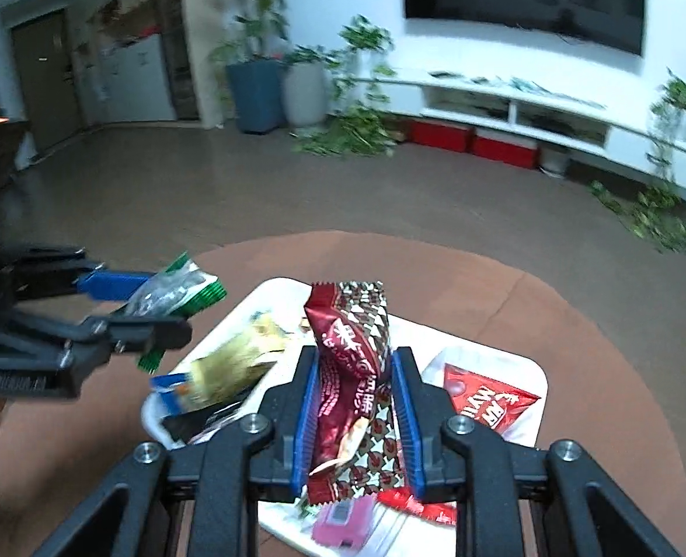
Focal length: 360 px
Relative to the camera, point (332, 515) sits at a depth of 17 cm.
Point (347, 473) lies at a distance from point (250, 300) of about 27 cm.
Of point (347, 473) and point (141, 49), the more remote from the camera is point (141, 49).
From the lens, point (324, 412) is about 10 cm away.
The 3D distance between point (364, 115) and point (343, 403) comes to 196 cm.
